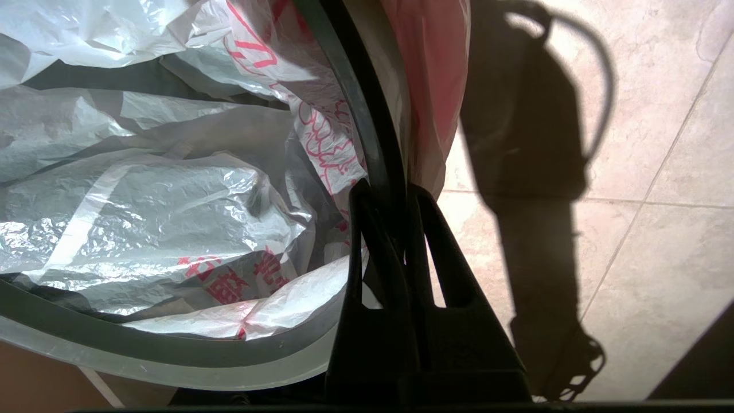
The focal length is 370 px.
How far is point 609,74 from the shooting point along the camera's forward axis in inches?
13.98

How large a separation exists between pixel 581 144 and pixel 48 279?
0.46m

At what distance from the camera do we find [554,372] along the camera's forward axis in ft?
2.11

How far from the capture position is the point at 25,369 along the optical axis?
717mm

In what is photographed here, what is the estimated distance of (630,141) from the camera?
1.282 ft

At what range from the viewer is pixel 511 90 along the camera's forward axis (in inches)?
14.79

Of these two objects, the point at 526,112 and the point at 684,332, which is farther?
the point at 684,332

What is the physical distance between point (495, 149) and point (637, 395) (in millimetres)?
573

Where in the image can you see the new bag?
[172,195]

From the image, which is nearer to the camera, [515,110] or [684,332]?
[515,110]

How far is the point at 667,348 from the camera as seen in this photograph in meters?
0.57

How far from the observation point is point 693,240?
0.45m

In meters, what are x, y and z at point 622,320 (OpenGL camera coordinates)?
(0.379, -0.168, -0.548)

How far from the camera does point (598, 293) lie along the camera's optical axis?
0.52 meters

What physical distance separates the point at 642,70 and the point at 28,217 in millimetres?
488

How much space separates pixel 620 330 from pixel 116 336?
64.8 centimetres

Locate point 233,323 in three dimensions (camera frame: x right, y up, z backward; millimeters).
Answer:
(-70, -59, -190)

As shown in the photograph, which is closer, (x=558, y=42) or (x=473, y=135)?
(x=558, y=42)
